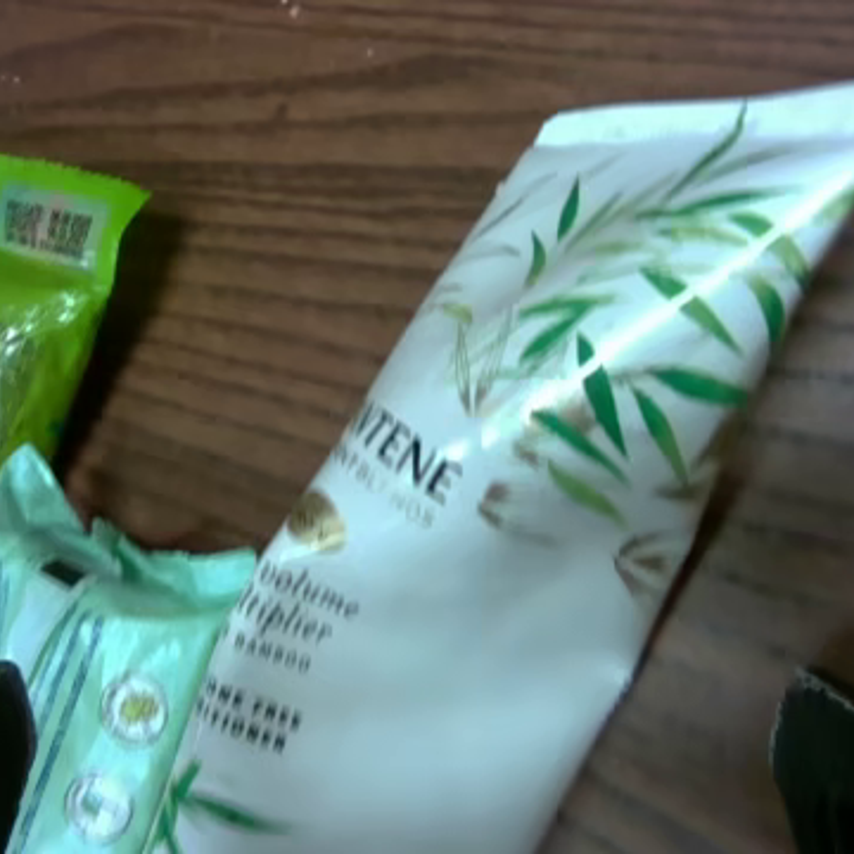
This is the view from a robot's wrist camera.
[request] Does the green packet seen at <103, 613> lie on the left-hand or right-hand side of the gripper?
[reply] Easy: left.
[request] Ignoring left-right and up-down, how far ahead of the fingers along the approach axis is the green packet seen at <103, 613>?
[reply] Roughly 1.6in ahead of the tips.
